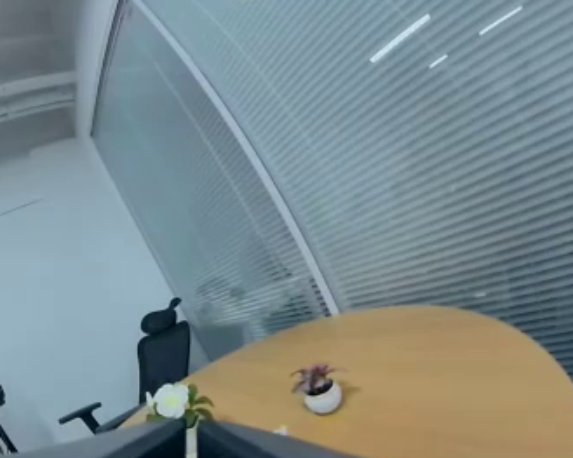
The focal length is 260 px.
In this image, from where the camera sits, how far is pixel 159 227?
4.594 feet

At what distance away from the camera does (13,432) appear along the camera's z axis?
0.655m

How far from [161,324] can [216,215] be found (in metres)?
0.707

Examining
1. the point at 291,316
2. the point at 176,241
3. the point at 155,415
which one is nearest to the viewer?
the point at 155,415

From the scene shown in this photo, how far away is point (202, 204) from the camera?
111.6 cm

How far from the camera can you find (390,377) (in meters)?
0.423

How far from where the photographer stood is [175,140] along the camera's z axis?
1085mm

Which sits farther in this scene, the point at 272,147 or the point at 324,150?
the point at 272,147

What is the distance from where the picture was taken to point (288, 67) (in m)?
0.723

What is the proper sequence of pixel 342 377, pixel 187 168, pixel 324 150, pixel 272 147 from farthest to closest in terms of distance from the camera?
pixel 187 168 → pixel 272 147 → pixel 324 150 → pixel 342 377

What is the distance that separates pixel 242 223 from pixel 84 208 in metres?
1.331

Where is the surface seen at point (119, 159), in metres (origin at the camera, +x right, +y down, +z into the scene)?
(-0.996, -0.487, 1.428)

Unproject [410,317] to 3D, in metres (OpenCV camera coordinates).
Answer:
(0.303, 0.195, 0.613)

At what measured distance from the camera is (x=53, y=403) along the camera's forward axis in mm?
897

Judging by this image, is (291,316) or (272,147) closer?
(272,147)

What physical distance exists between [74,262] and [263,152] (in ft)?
4.679

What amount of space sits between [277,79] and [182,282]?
1182mm

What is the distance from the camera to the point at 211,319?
137.6 cm

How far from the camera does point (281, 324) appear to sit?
1051 millimetres

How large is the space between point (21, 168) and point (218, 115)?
66.76 inches

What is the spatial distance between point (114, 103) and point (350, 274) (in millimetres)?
1506

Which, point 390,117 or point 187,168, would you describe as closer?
point 390,117

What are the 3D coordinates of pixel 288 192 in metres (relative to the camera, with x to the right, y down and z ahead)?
(0.007, -0.114, 0.856)
